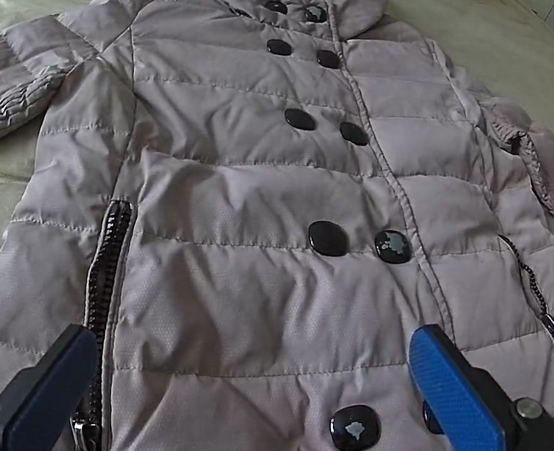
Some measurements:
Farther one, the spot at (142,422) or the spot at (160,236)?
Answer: The spot at (160,236).
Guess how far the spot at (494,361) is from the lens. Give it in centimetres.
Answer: 21.1 cm.
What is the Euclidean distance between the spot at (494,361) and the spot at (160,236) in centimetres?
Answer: 22.5 cm.
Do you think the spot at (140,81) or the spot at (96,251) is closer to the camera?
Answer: The spot at (96,251).
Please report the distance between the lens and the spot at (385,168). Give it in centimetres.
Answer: 30.1 cm.
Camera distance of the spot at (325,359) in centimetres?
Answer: 19.4 cm.
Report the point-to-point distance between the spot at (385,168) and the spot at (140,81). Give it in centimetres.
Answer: 21.0 cm.
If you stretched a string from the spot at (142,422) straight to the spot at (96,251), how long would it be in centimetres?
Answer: 9.3 cm.
